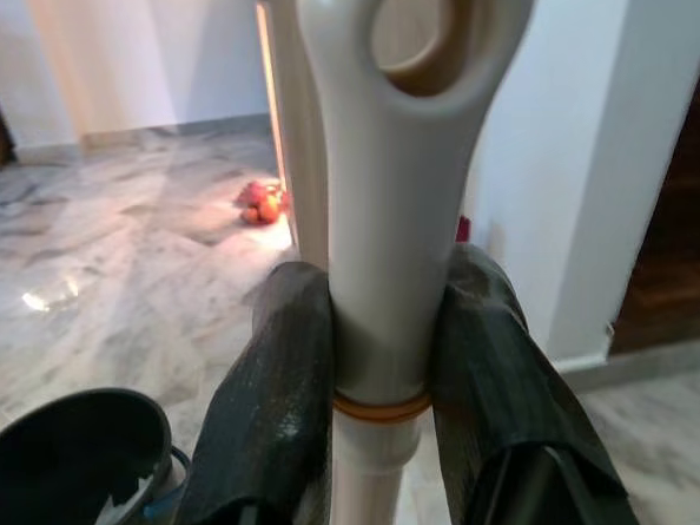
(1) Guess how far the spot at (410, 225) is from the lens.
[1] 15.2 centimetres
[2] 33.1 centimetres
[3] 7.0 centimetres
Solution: 3
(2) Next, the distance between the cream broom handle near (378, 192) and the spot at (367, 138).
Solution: 0.8 centimetres
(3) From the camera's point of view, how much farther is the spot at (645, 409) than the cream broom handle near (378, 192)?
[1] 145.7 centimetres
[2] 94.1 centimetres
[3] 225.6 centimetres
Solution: 2
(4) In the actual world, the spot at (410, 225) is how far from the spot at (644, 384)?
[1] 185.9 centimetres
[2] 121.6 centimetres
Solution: 2
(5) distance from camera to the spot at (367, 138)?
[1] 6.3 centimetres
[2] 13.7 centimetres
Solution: 1
